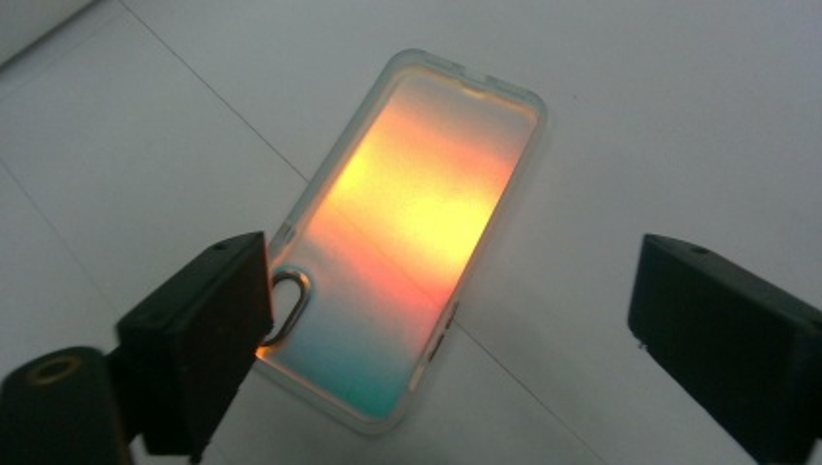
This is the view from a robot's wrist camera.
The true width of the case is seventy-six millimetres.
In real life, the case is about one hundred fifty-five millimetres long.
